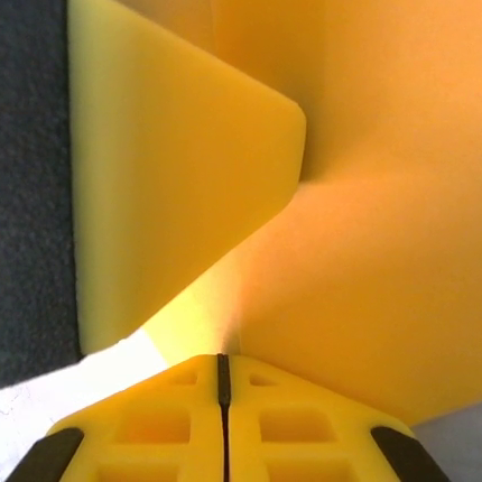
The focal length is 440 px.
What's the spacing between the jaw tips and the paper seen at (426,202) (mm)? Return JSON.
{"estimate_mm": 57}
